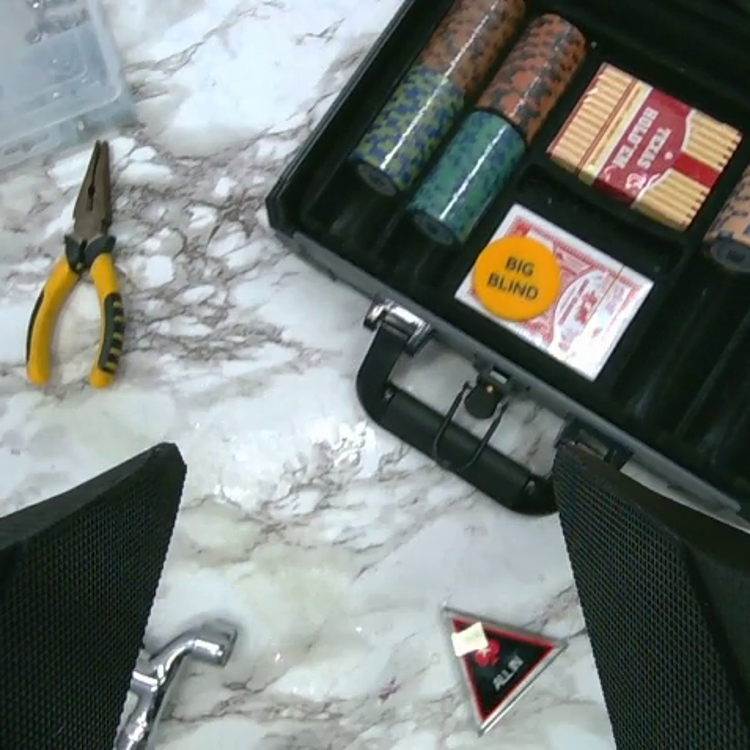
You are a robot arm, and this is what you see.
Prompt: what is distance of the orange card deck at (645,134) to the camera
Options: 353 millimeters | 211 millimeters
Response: 353 millimeters

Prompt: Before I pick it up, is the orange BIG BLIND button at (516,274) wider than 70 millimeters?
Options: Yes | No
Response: No

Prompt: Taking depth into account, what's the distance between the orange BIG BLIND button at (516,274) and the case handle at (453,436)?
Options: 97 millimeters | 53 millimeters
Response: 97 millimeters

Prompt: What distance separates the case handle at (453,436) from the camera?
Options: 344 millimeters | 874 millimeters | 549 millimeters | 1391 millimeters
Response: 344 millimeters

